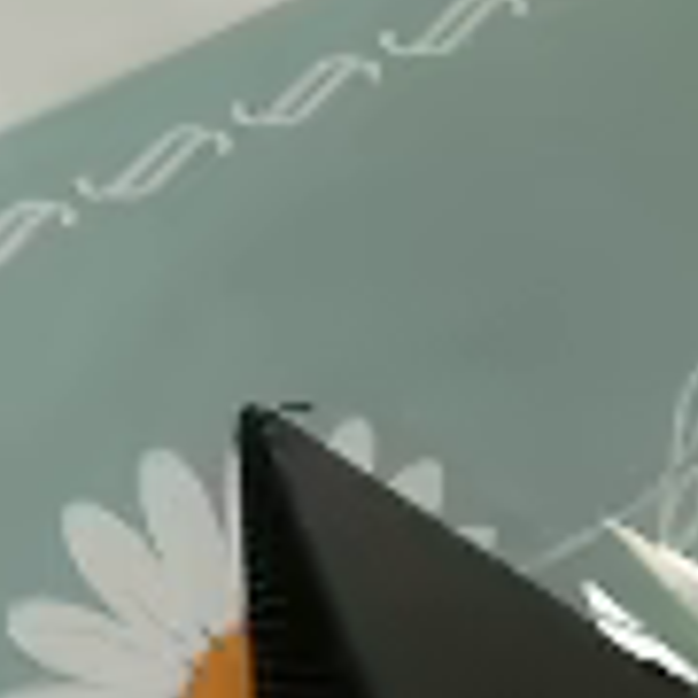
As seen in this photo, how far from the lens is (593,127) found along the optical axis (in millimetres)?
399

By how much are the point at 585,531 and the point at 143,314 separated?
112 mm

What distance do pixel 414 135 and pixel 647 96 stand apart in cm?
5.4

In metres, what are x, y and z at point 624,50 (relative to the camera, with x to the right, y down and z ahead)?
(0.058, -0.063, 0.398)

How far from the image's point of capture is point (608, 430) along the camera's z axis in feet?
1.35

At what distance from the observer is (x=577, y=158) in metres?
0.40

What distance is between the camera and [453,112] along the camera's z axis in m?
0.39

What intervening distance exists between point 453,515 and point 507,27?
4.04 inches

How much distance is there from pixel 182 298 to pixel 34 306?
3.0cm

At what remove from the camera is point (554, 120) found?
1.295 ft

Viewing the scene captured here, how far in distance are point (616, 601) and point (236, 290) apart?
0.11 meters

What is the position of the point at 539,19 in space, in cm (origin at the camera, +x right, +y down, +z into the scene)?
(3.9, -6.8, 38.9)

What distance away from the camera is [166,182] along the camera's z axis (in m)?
0.36

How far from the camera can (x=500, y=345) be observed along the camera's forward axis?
399mm

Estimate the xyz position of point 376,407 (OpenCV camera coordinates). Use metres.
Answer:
(0.005, 0.012, 0.390)

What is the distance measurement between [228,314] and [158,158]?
0.114 feet

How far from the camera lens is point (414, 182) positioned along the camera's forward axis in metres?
0.38

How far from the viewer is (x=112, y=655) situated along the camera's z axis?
1.235ft
